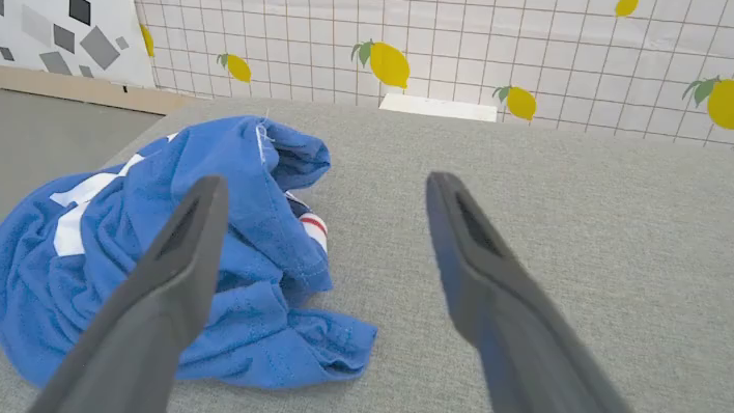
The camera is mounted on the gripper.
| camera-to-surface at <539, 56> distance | 931 millimeters |
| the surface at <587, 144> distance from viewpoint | 462 millimeters |
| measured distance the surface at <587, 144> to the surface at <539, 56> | 532 millimeters |
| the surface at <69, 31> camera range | 1149 millimeters |
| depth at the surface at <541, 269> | 326 millimeters |
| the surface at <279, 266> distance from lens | 262 millimeters |
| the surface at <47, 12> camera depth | 1128 millimeters |
